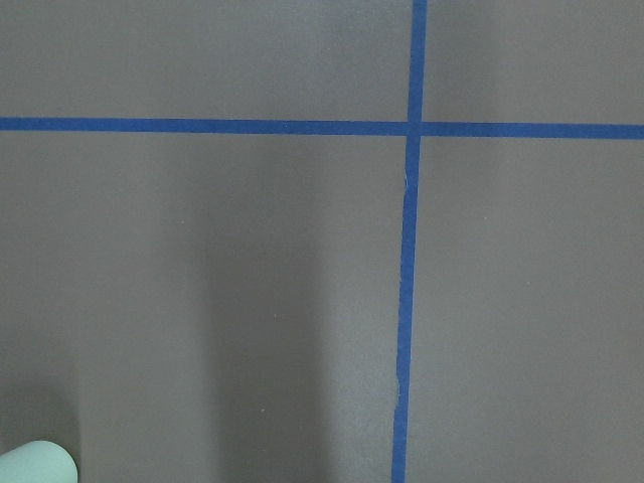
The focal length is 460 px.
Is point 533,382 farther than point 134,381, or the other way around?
point 134,381

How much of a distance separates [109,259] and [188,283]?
0.215ft

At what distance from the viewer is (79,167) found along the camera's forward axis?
358mm

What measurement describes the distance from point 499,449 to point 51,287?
36.7 cm

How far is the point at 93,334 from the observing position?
1.200 feet

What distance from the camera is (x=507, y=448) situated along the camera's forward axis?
0.347m

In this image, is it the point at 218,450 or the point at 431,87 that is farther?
the point at 218,450

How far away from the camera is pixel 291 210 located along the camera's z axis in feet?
1.143

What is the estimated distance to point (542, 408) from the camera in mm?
343

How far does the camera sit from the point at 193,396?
14.31 inches

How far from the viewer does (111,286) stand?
14.26 inches

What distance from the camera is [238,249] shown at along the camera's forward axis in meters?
0.353

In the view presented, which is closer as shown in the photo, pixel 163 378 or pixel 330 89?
pixel 330 89

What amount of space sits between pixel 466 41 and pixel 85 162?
0.979 feet

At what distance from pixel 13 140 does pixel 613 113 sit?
0.448 meters

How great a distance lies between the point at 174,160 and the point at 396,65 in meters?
0.179

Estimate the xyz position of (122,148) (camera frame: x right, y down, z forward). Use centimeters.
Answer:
(-15.3, -7.0, 35.5)

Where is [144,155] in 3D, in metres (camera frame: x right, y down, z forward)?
(-0.136, -0.064, 0.354)

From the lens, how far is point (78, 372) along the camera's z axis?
0.369 m

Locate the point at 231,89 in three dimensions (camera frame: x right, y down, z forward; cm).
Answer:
(-6.7, -11.2, 34.6)

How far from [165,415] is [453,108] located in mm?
321
